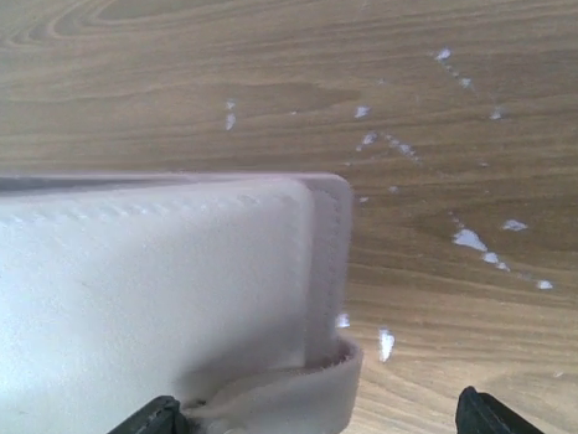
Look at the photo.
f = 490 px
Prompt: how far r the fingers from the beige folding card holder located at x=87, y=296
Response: 50 mm

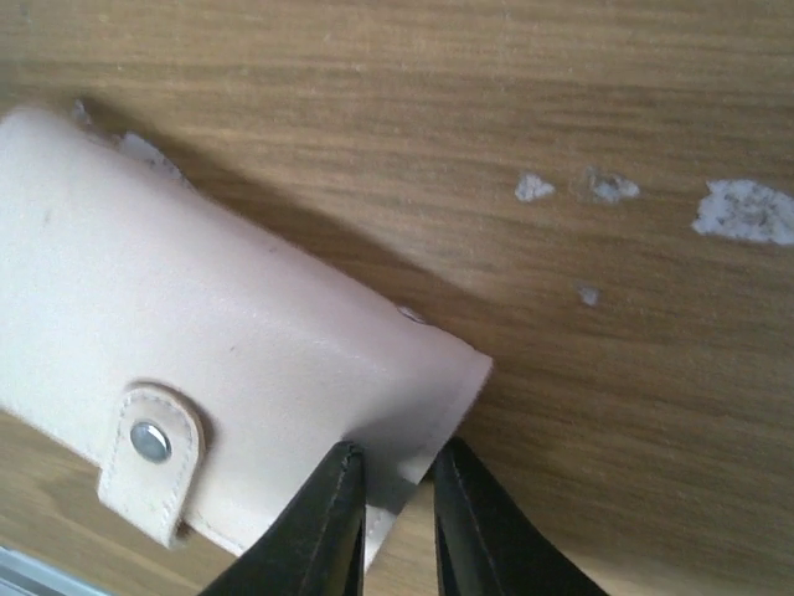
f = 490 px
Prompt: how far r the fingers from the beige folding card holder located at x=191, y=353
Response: 46 mm

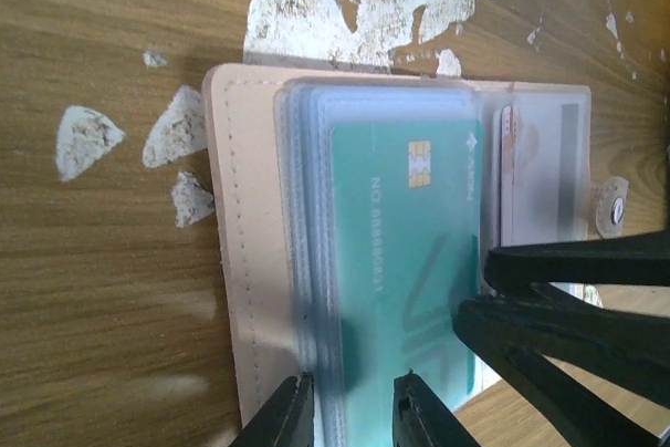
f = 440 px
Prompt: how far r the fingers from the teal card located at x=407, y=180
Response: 52 mm

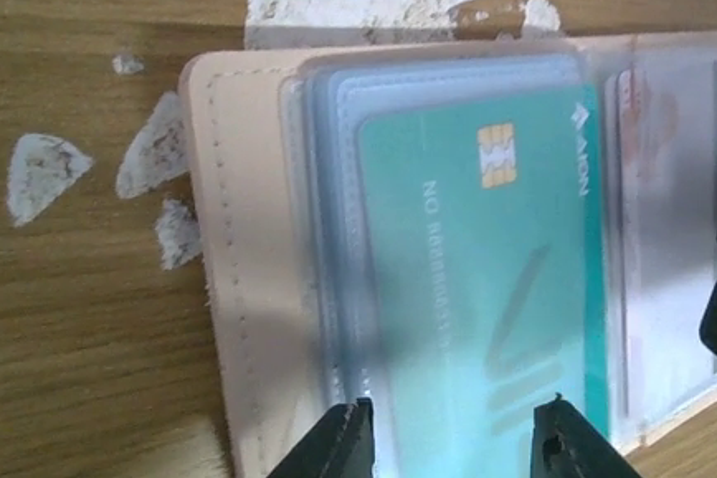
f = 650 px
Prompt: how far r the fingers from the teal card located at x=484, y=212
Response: 40 mm

